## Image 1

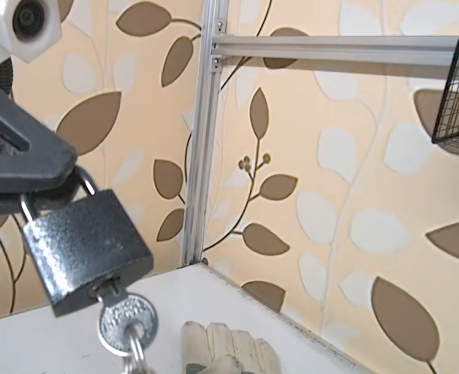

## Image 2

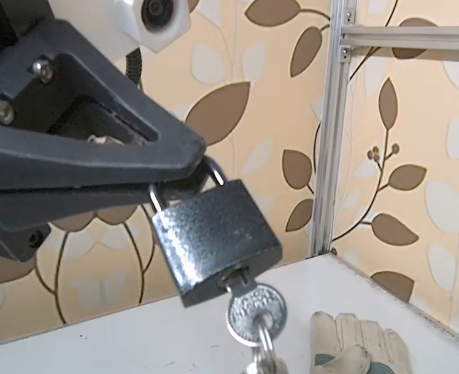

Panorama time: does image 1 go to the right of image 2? yes
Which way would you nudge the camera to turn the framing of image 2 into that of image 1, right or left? right
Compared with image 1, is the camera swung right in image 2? no
